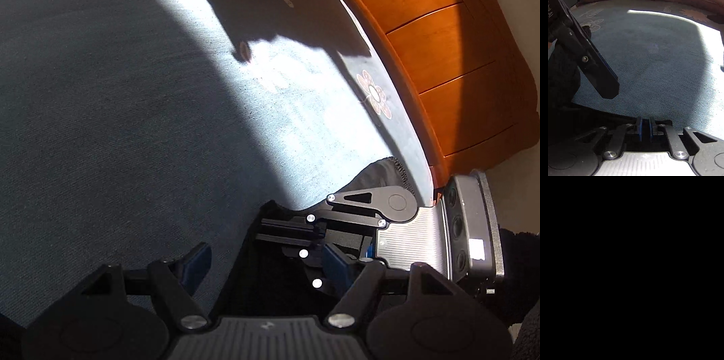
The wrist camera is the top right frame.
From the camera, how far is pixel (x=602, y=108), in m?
Pixel (x=602, y=108) sits about 0.194 metres away.
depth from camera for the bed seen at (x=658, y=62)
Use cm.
About 24.2 centimetres from the camera.
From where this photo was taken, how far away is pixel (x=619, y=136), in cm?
Estimated at 7.9 centimetres.
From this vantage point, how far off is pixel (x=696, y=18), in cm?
It's roughly 38.5 centimetres from the lens.
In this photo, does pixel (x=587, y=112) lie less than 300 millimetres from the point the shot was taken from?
Yes
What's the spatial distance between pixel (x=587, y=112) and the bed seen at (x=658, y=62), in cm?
Just about 16.6 centimetres.
